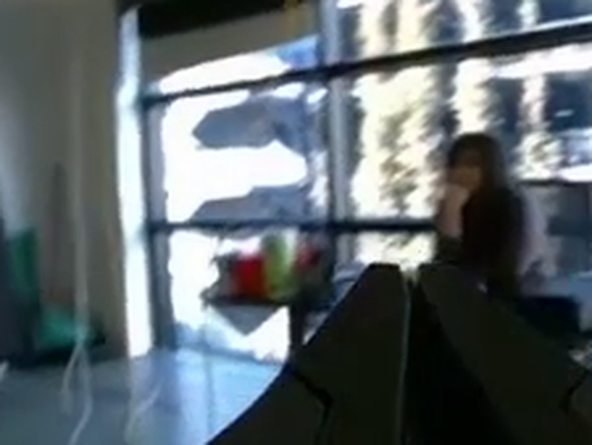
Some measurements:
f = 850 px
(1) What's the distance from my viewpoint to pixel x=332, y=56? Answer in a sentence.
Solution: In this image, the depth of pixel x=332, y=56 is roughly 433.8 cm.
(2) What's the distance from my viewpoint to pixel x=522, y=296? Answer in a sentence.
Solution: In this image, the depth of pixel x=522, y=296 is roughly 227.6 cm.
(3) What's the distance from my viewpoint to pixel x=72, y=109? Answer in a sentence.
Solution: In this image, the depth of pixel x=72, y=109 is roughly 485.2 cm.
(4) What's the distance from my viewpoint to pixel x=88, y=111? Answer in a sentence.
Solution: In this image, the depth of pixel x=88, y=111 is roughly 491.4 cm.
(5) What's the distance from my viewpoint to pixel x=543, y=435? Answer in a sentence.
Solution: In this image, the depth of pixel x=543, y=435 is roughly 6.5 cm.
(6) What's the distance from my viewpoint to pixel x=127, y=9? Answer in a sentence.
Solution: In this image, the depth of pixel x=127, y=9 is roughly 502.3 cm.
